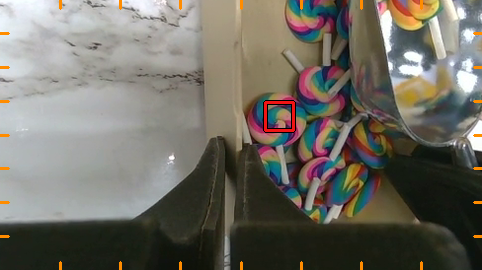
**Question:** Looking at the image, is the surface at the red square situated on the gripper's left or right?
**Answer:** The answer is right.

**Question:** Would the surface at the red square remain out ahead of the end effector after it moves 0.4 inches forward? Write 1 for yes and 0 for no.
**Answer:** 1

